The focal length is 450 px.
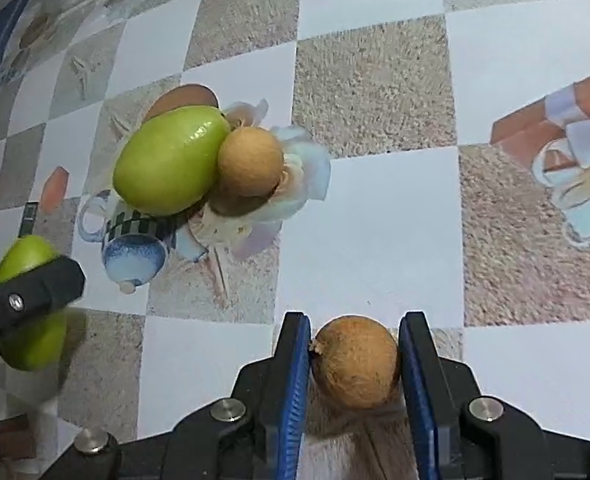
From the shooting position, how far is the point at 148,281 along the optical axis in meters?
0.197

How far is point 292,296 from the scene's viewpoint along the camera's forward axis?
162 mm

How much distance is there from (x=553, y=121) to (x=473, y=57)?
40 mm

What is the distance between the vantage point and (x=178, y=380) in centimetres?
17.6

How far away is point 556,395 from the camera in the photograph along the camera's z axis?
0.112 m

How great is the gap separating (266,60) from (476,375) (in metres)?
0.159

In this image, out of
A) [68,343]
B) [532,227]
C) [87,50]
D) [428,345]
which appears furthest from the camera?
[87,50]

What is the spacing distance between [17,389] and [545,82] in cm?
32.2

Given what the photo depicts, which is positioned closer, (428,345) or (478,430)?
(478,430)

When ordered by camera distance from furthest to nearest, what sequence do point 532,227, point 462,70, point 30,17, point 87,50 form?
point 30,17, point 87,50, point 462,70, point 532,227

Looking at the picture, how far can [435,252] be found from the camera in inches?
5.56

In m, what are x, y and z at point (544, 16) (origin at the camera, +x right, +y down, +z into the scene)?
(0.096, -0.087, 0.139)

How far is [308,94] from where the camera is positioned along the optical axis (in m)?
0.181

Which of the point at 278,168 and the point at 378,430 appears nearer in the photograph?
the point at 378,430

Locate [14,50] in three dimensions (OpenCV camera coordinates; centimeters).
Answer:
(-30.6, -19.1, 37.8)

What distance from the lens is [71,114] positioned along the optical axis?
26.7 centimetres

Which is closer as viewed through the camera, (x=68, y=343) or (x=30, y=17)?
(x=68, y=343)

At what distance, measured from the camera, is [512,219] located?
0.132m

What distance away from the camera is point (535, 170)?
131 millimetres

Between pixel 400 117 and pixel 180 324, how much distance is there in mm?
121

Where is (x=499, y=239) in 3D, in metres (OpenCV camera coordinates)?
(0.065, 0.000, 0.132)

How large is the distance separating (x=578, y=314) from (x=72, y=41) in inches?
14.58

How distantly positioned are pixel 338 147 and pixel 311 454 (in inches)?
4.44
